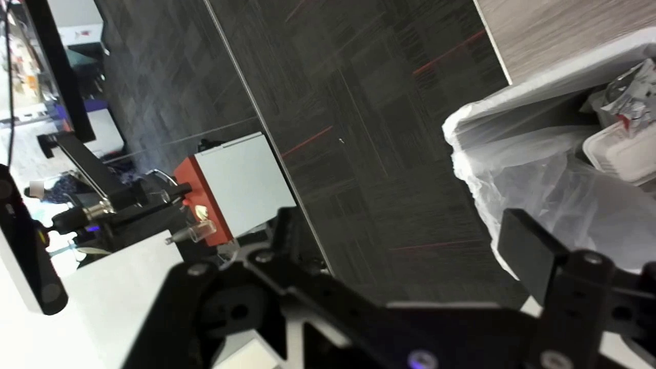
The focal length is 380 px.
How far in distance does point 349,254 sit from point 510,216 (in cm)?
249.1

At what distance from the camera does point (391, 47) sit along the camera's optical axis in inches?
66.58

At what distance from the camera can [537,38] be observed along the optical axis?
1258mm

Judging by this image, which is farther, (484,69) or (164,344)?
(484,69)

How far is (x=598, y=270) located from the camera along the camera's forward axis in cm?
11.0

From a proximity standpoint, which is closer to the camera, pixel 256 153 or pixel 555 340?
pixel 555 340

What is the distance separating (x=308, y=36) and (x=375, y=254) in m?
1.36

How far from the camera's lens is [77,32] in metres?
4.47

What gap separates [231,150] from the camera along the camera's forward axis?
2621 mm

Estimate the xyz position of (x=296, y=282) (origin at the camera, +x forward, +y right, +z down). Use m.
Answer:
(0.098, -0.009, 0.025)

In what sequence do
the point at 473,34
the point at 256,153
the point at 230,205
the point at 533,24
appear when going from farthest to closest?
the point at 256,153
the point at 230,205
the point at 473,34
the point at 533,24

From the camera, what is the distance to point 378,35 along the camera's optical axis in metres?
1.71

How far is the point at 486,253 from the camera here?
174.5 cm

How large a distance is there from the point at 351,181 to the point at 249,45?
1.15 meters

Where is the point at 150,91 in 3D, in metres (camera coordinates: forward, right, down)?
(4.235, -2.021, -1.057)

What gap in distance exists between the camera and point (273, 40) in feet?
7.56

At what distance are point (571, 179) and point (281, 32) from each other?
1.83m
